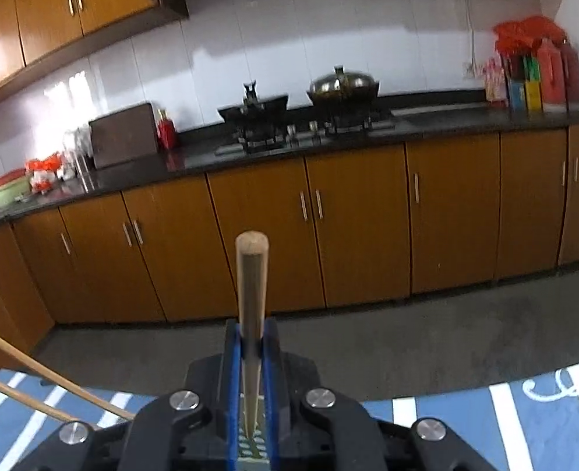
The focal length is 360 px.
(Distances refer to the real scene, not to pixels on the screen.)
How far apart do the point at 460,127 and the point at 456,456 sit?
137.7cm

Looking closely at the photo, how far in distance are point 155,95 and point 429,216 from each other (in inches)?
58.83

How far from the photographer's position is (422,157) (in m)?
1.257

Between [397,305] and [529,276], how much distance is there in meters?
0.734

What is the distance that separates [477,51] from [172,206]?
1.734m

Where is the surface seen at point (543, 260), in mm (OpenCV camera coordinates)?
(1225, 109, 1396)

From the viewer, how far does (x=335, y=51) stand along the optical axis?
1.619 meters

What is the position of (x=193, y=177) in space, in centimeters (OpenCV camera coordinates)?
(-36.8, -22.5, 133.1)

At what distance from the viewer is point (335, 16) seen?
1547mm

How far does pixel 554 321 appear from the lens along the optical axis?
119.6 cm

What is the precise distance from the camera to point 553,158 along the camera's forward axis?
1.198 metres

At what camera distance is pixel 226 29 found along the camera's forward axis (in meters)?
1.591

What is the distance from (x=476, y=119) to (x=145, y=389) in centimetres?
177.1

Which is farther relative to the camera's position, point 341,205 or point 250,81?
point 250,81

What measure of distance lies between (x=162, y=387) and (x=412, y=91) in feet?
5.968

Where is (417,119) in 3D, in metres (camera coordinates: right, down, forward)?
(0.559, -0.495, 1.424)

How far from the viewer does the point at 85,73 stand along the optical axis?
1.687 meters

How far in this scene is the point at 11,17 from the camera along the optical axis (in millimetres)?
1186

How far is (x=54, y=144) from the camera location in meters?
1.864

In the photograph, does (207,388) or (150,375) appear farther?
(150,375)
